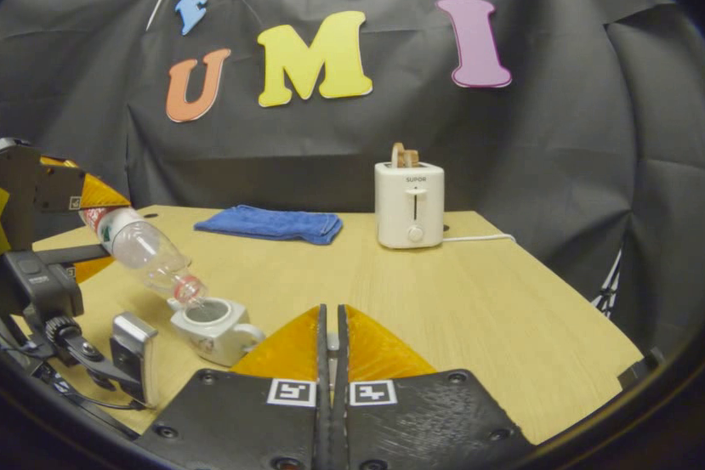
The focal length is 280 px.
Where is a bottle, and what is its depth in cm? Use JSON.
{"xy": [135, 243], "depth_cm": 19.7}
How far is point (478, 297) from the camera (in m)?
0.311
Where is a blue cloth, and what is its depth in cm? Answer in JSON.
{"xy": [253, 222], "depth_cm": 66.8}
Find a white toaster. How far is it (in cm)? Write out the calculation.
Pixel: (407, 186)
Edge pixels: (375, 204), (443, 204)
Size in pixels = 443 − 375 = 68 px
True size ≈ 12.7 cm
Distance = focal length × true size / size in pixels = 280 × 12.7 / 68 = 52.3 cm
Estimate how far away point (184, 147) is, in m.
0.986
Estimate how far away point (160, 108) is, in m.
1.042
